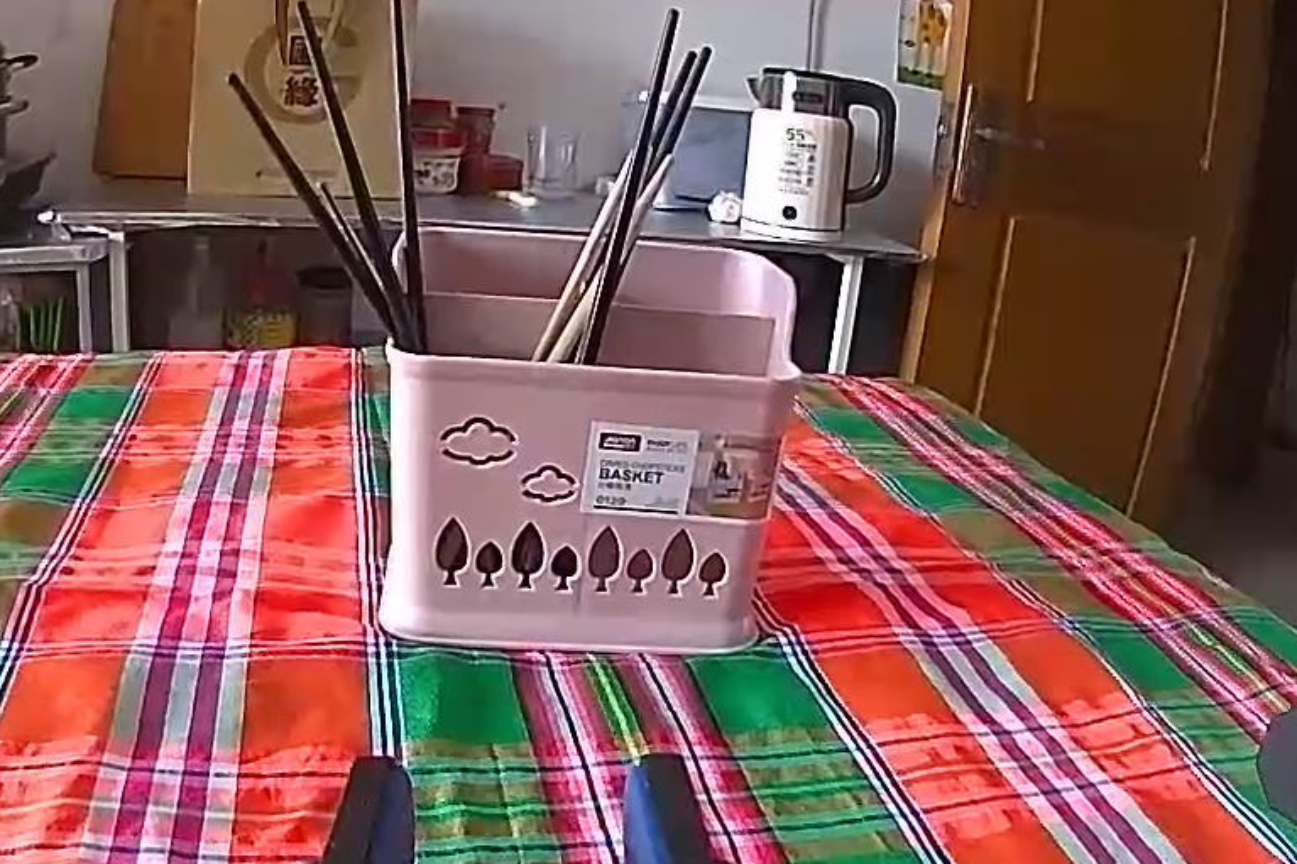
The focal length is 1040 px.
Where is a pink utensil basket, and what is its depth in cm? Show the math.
Position in the image: (562, 504)
Edges: (391, 434), (778, 456)
Apparent size = √((778 − 391)² + (456 − 434)²) = 388 px
Actual size ≈ 13.8 cm
Depth = focal length × actual size ÷ apparent size = 1040 × 13.8 ÷ 388 = 37.0 cm
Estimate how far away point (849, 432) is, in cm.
65.7
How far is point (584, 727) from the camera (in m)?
0.340
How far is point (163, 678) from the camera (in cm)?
33.9
